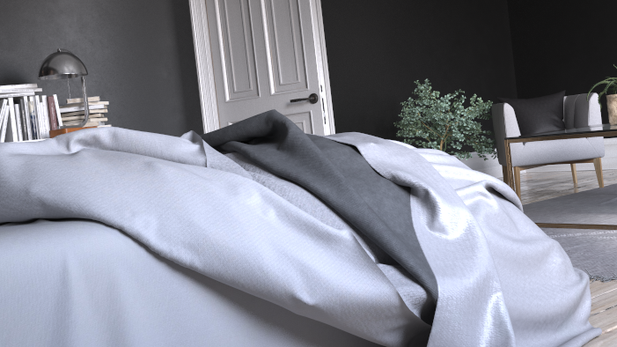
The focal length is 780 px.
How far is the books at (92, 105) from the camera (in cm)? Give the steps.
Edges: (60, 108), (108, 104)
Physical size: about 34.5 cm
Apparent size = sqrt((108 - 60)^2 + (108 - 104)^2) = 48 px
Distance from the camera = focal length * physical size / apparent size = 780 * 34.5 / 48 = 560.6 cm
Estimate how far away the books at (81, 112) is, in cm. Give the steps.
Edges: (60, 112), (107, 112)
Physical size: about 33.5 cm
Apparent size = 107 - 60 = 47 px
Distance from the camera = focal length * physical size / apparent size = 780 * 33.5 / 47 = 556.0 cm
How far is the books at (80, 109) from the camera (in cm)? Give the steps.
Edges: (59, 108), (107, 108)
Physical size: about 33.9 cm
Apparent size = 107 - 59 = 48 px
Distance from the camera = focal length * physical size / apparent size = 780 * 33.9 / 48 = 550.9 cm
